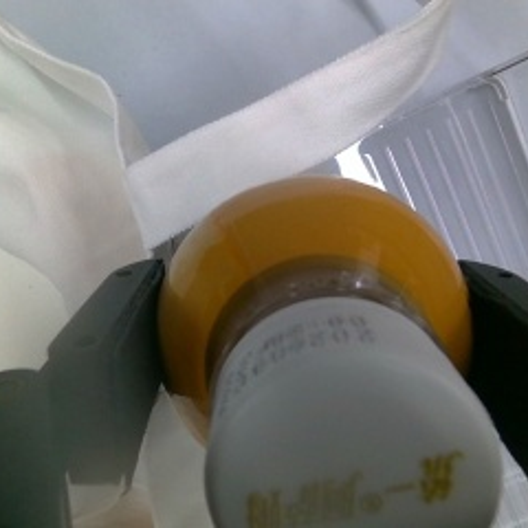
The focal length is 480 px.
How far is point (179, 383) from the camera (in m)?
0.087
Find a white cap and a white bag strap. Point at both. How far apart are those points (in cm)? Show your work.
White cap: at (355, 445), depth ≈ 5.4 cm
White bag strap: at (295, 126), depth ≈ 13.5 cm
Offset across the image ≈ 5.9 cm
Depth offset = 13.5 - 5.4 = 8.1 cm
Total distance = sqrt(offset across the image^2 + depth offset^2) = sqrt(5.9^2 + 8.1^2) = 10.0 cm
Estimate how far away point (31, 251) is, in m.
0.156
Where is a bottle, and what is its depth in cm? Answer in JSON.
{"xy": [315, 315], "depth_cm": 6.3}
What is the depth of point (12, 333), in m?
0.238
